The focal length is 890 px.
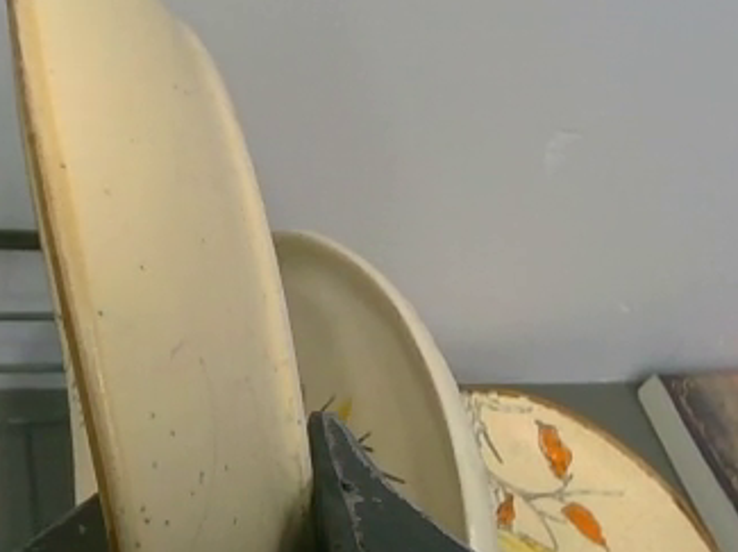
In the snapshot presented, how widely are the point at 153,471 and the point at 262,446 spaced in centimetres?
2.2

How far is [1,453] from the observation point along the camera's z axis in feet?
1.209

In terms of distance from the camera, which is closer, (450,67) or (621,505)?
(450,67)

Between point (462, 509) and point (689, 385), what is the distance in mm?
400

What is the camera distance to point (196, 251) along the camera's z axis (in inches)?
3.82

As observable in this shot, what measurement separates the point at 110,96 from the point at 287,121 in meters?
0.245

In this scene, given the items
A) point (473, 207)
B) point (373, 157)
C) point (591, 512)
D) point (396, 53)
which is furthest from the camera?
point (591, 512)

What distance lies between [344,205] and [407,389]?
0.563 ft

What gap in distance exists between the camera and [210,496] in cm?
8.8

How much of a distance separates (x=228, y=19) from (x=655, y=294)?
0.295 meters

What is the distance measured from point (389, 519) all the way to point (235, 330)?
0.027m

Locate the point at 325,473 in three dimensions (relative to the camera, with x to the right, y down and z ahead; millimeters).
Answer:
(-6, 25, 111)

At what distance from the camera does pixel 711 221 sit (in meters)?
0.451

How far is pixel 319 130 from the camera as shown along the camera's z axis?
33.8 centimetres

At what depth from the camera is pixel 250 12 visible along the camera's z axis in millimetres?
291

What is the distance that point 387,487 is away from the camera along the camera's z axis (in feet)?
0.355

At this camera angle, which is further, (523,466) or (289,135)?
(523,466)

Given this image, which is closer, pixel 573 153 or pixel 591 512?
pixel 573 153

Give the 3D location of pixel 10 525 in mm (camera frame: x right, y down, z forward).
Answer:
(-147, 103, 349)

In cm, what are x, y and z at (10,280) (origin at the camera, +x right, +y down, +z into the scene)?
(-14.6, 0.2, 35.0)

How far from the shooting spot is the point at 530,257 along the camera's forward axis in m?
0.435

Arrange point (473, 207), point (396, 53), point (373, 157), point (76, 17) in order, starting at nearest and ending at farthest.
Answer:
point (76, 17) < point (396, 53) < point (373, 157) < point (473, 207)

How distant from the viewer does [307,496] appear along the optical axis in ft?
0.358
